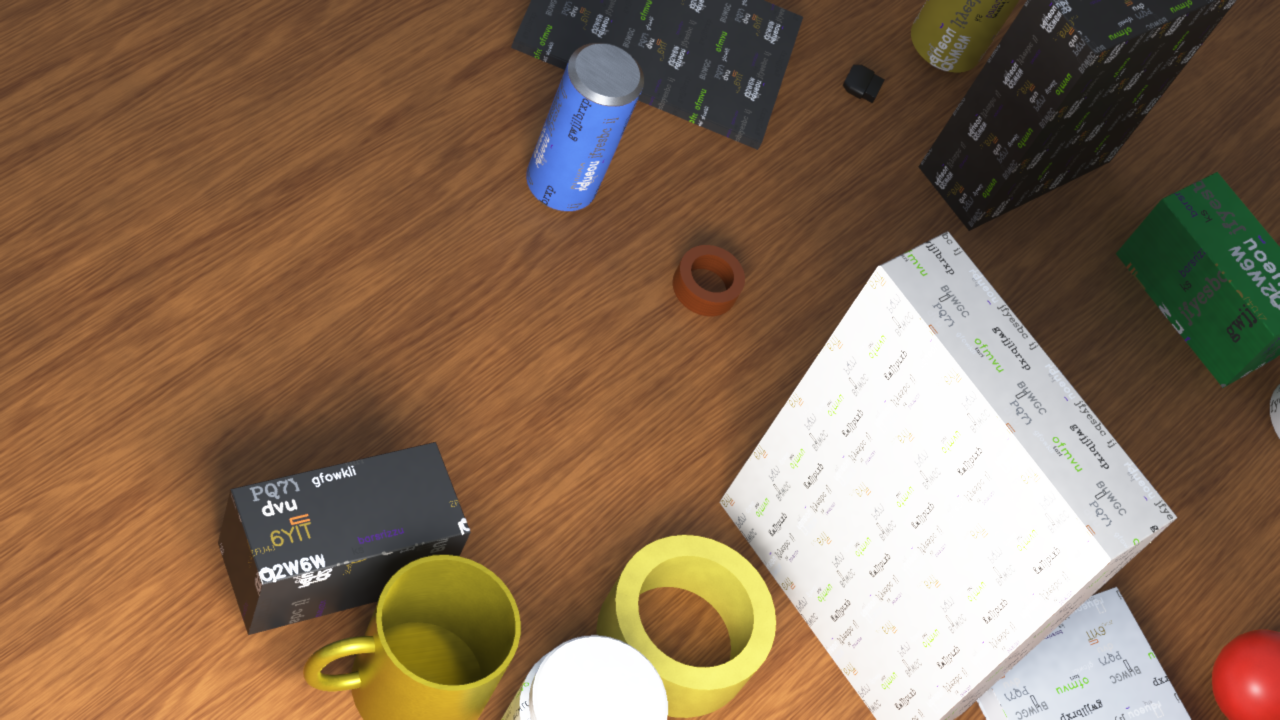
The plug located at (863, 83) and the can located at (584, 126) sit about 31 cm from each other.
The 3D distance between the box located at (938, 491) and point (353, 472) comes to 35 cm.
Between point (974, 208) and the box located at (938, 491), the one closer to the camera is the box located at (938, 491).
